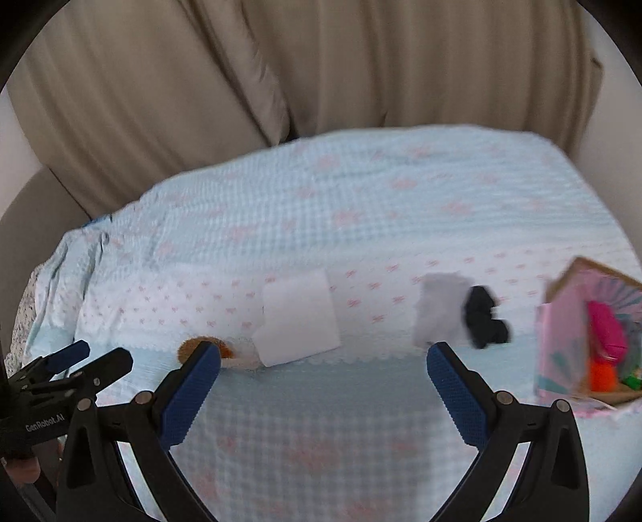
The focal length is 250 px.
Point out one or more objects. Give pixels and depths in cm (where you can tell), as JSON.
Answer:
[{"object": "grey-white cloth", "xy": [439, 311], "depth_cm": 27.4}, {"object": "blue checked bedspread", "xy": [361, 209], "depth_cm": 38.8}, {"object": "plush", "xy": [188, 348]}, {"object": "pink cardboard box", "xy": [562, 341]}, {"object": "white cloth", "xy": [299, 319], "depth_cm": 30.7}]

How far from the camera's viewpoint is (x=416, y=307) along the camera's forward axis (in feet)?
0.934

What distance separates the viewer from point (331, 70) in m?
0.462

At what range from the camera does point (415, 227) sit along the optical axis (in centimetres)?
34.9

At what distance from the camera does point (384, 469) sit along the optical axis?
0.189m

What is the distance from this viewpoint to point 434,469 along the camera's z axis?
17.5 centimetres

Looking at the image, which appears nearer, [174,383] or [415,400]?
[174,383]

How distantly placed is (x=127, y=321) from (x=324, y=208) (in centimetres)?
43.2

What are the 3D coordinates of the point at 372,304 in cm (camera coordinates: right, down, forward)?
(6.5, 4.1, 29.9)

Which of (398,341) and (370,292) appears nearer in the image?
(398,341)

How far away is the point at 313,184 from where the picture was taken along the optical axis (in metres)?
0.438

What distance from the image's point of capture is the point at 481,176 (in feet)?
1.241

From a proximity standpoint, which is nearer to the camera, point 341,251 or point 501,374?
point 501,374

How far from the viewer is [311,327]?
29.7cm

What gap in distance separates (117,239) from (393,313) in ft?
2.389

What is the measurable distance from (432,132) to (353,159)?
0.197 m

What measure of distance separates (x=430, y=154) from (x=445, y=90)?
304mm

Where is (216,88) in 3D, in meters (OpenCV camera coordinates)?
(-0.261, -0.463, 0.454)
